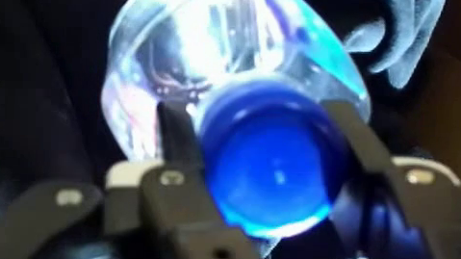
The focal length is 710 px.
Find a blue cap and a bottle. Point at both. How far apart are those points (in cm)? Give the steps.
Blue cap: at (275, 149), depth: about 15.1 cm
Bottle: at (224, 48), depth: about 18.9 cm
Difference across the image: about 2.4 cm
Depth difference = 18.9 - 15.1 = 3.8 cm
Distance = sqrt(difference across the image^2 + depth difference^2) = sqrt(2.4^2 + 3.8^2) = 4.5 cm
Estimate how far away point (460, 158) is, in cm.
47.4
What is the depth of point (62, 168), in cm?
32.9
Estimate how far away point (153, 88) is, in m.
0.20
